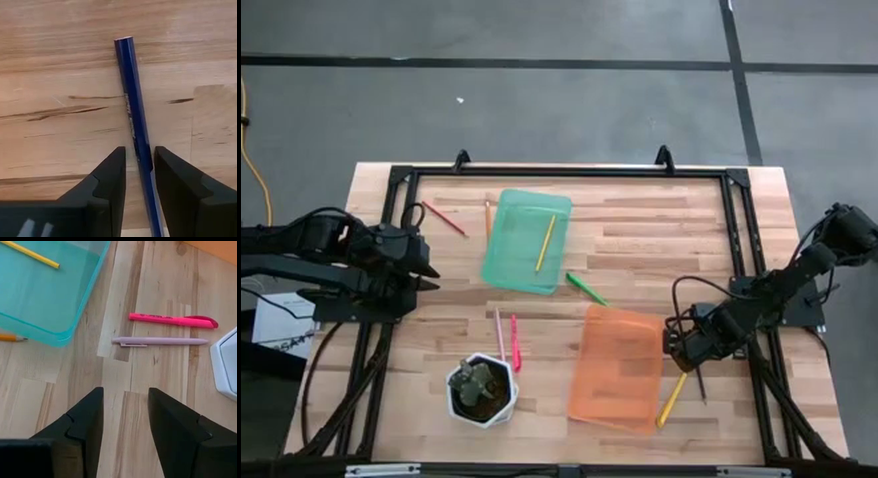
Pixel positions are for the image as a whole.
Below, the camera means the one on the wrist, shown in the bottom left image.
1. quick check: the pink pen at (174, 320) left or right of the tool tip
My answer: right.
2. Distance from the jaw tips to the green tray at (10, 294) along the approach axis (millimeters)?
Approx. 212 millimeters.
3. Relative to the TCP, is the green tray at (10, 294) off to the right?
No
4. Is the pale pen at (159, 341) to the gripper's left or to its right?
Right, that's it.
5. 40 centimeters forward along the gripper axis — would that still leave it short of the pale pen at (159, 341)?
No
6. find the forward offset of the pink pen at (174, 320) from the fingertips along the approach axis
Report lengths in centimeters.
21.9 centimeters ahead.
